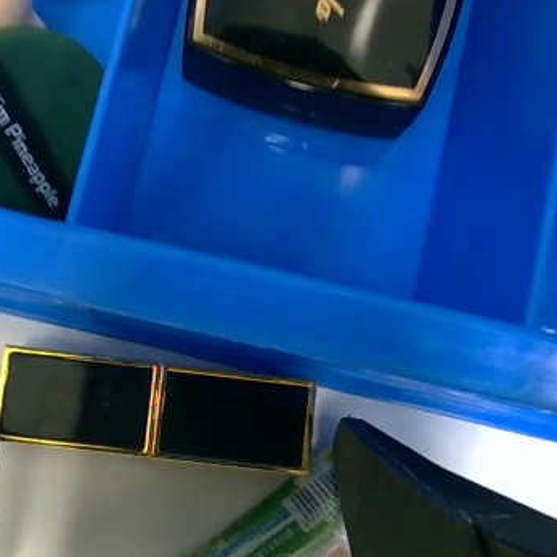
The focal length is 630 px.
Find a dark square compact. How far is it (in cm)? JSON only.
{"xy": [323, 26], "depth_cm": 15.6}
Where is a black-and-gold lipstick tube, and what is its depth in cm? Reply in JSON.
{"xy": [154, 411], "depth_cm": 14.9}
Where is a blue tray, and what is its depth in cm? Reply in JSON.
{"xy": [315, 299], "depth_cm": 9.2}
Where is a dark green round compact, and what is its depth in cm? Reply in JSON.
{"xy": [2, 122], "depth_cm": 13.6}
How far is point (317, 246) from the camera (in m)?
0.169
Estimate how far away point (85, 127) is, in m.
0.147
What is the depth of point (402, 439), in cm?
17.1
